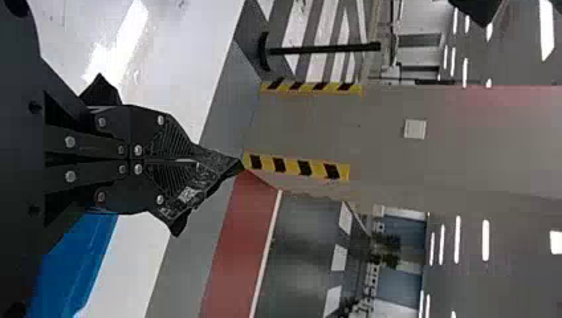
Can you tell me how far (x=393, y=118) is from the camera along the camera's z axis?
6.203 feet

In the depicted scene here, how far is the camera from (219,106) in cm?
182.7

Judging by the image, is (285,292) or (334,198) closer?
(334,198)

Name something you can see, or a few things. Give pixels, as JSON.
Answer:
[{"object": "crumpled black packet", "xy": [211, 174]}]

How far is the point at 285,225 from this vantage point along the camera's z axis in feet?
10.763

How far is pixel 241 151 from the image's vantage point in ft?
7.135

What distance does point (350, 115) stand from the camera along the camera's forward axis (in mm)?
1999

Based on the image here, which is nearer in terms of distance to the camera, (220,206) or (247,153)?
(220,206)

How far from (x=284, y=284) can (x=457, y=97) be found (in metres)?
2.729

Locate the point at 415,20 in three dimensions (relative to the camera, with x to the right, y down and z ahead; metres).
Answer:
(4.009, -4.225, 8.768)

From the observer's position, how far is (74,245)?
0.282m

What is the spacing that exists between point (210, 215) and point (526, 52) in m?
5.047

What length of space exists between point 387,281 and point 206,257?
9.195m

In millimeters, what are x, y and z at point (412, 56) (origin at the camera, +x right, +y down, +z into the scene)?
(4390, -3492, 9820)

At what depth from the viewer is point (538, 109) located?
1.628 meters

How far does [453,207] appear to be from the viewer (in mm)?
2009

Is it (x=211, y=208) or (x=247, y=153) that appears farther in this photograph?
(x=247, y=153)

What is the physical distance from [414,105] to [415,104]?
0.014 metres
